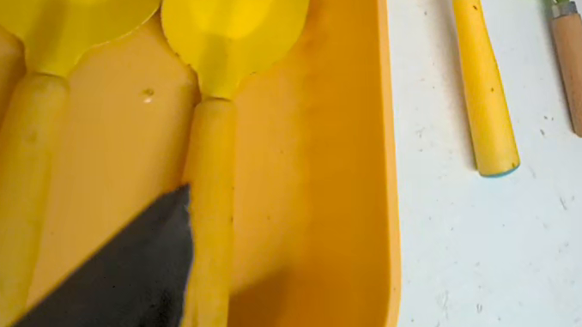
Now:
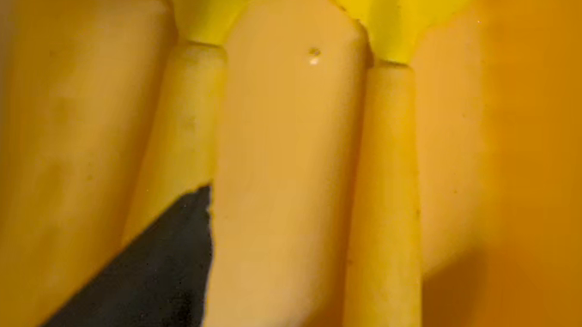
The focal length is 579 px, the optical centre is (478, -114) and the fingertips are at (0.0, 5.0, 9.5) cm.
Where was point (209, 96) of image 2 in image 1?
[52, 118]
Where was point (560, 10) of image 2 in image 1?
[356, 49]
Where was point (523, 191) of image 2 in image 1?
[323, 213]
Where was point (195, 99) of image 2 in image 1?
[39, 117]
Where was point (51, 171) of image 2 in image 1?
out of view
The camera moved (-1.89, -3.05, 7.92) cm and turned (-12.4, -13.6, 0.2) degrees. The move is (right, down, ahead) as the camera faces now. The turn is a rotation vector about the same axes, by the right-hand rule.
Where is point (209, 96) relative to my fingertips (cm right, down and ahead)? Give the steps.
Same point in image 1: (52, 118)
Lens distortion: small
Without the rotation = (52, 118) rotated by (12.4, 13.6, -0.2) degrees = (252, -36)
Parallax in y = -36 − 96 = -132 px
Pixels from centre = -36 − (-114) = 78 px
Depth = (focal length × move down − pixels from centre × move ahead) ÷ parallax = (579 × (-3.05) − 78 × 7.92) ÷ (-132) = (-1765.95 − 617.76) ÷ (-132) = -2383.71 ÷ (-132) = 18.1 cm
Right of the camera ≈ -8.4 cm
Down from the camera ≈ 6.2 cm
From the fingertips = (right, down, depth) − fingertips = (-8.4, 6.2, 18.1) − (0.0, 5.0, 9.5) = (-8.4, 1.2, 8.6) cm
Is that point where the fingertips would close? no
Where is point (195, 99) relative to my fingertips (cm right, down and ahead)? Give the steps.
Same point in image 1: (39, 117)
Lens distortion: small
Without the rotation = (39, 117) rotated by (12.4, 13.6, -0.2) degrees = (242, -38)
Parallax in y = -38 − 99 = -137 px
Pixels from centre = -38 − (-114) = 76 px
Depth = (focal length × move down − pixels from centre × move ahead) ÷ parallax = (579 × (-3.05) − 76 × 7.92) ÷ (-137) = (-1765.95 − 601.92) ÷ (-137) = -2367.87 ÷ (-137) = 17.3 cm
Right of the camera ≈ -8.5 cm
Down from the camera ≈ 6.0 cm
From the fingertips = (right, down, depth) − fingertips = (-8.5, 6.0, 17.3) − (0.0, 5.0, 9.5) = (-8.5, 1.0, 7.8) cm
Is that point where the fingertips would close? no
